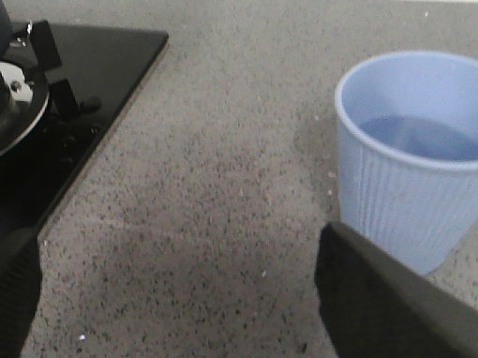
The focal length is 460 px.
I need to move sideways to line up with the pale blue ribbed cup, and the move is 118 mm right.
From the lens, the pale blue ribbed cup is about 241 mm away.
